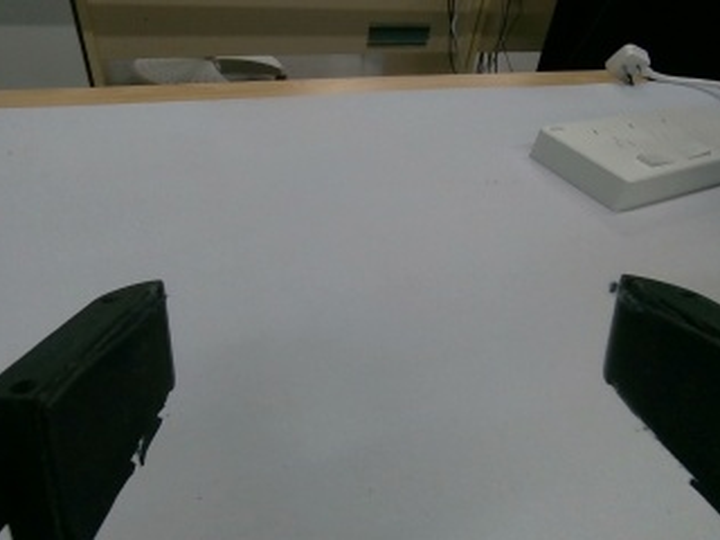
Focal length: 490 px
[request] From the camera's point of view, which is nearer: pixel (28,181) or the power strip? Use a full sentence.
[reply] Of pixel (28,181) and the power strip, the shallower in depth is pixel (28,181).
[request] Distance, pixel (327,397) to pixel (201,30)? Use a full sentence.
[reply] A string stretched from pixel (327,397) to pixel (201,30) would measure 143.5 cm.
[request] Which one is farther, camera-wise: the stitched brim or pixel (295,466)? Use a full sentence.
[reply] I can't spot any stitched brim.
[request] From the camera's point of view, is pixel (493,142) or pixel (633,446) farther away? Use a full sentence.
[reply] Checking pixel (633,446) against pixel (493,142), the farther from the camera turns out to be pixel (493,142).
